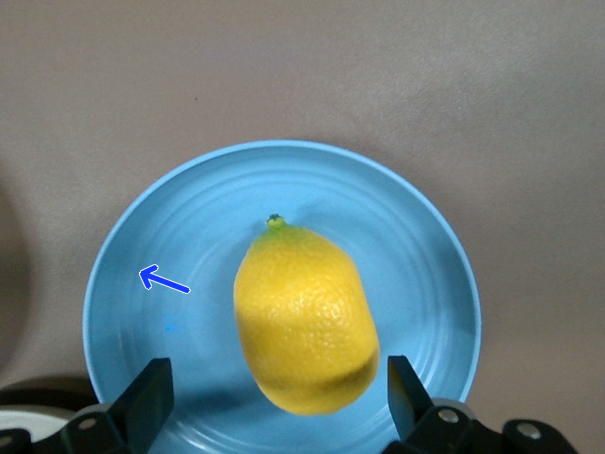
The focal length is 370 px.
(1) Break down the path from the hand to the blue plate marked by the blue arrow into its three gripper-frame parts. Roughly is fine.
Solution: left 7cm, up 3cm, forward 3cm
